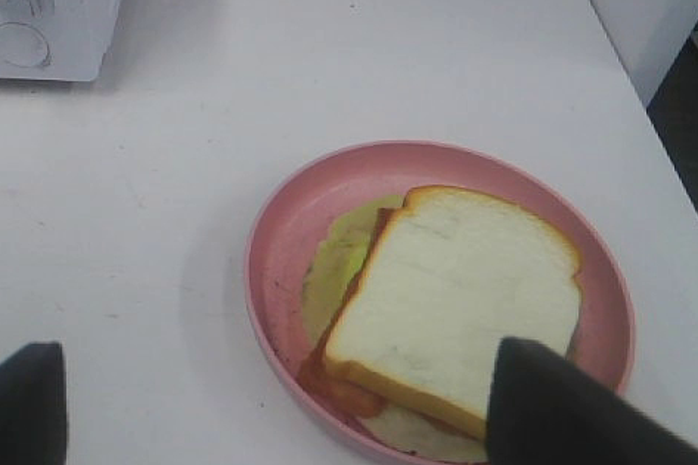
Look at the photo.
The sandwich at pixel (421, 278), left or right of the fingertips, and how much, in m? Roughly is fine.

Best guess: 0.08 m right.

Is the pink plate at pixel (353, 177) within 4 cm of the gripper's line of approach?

No

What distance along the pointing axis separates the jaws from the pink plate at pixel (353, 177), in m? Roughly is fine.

Estimated 0.33 m.

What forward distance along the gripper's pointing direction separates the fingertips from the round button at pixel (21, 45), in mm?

392 mm in the pointing direction.

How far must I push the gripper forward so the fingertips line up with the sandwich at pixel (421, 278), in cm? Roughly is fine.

About 23 cm, forward only.

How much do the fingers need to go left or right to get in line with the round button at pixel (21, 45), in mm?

Probably 160 mm left.

